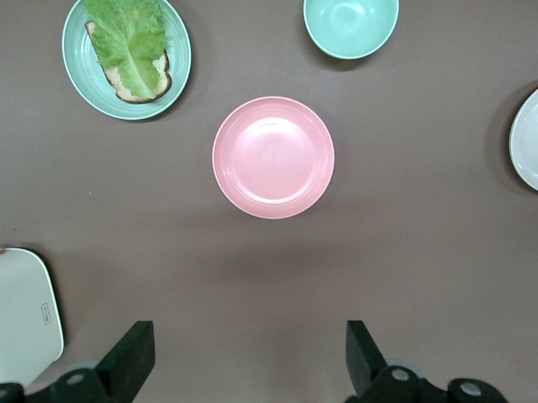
For a two-finger grasp, how wide is the pink plate? Round it. Use a full sentence. If it isn't there, say "none". The span of the pink plate from edge to edge is 0.20 m.
